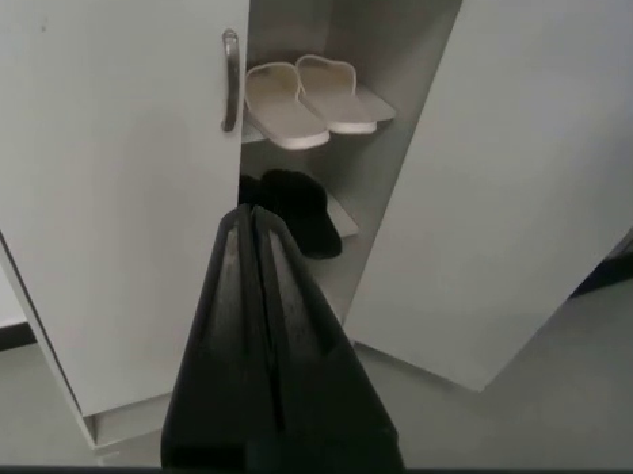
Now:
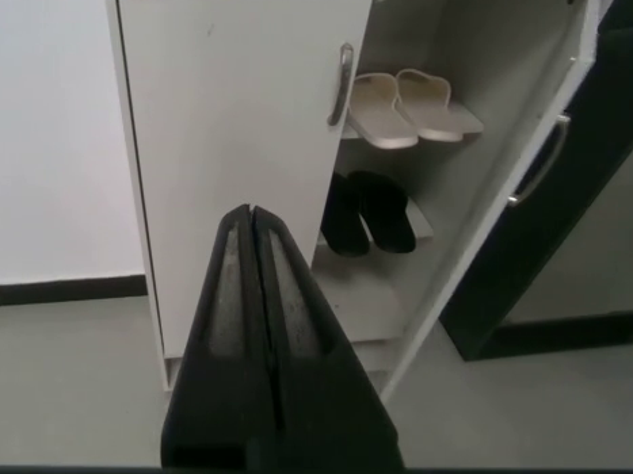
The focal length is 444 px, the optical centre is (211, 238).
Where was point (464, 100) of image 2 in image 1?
[372, 85]
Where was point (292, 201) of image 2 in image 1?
[194, 224]
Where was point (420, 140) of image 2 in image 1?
[332, 135]
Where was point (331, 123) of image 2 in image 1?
[226, 129]
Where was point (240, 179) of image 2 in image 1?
[125, 209]
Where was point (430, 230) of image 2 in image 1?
[355, 228]
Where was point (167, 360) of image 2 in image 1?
[88, 418]
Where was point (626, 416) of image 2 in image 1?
[558, 379]
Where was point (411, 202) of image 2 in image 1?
[331, 199]
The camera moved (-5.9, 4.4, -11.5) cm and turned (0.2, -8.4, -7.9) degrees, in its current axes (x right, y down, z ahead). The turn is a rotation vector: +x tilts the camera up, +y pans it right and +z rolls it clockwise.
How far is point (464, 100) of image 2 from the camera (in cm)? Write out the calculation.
Match in image 1: (372, 85)
Lens distortion: small
With the camera's turn undone = (372, 85) rotated by (-0.2, 8.4, 7.9) degrees = (471, 106)
Disparity in x = 471 − 464 = 7 px, too small to triangulate
Depth ≈ 75.7 cm
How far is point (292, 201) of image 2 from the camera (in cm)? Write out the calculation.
Match in image 1: (194, 224)
Lens distortion: small
With the camera's turn undone = (194, 224) rotated by (-0.2, 8.4, 7.9) degrees = (261, 228)
Disparity in x = 261 − 292 = -31 px
Pixels from centre = 261 − 211 = 50 px
Depth = (focal length × move right − pixels from centre × move ahead) ÷ disparity = (444 × (-5.9) − 50 × (-11.5)) ÷ (-31) = (-2619.6 − (-575)) ÷ (-31) = -2044.6 ÷ (-31) = 66.0 cm
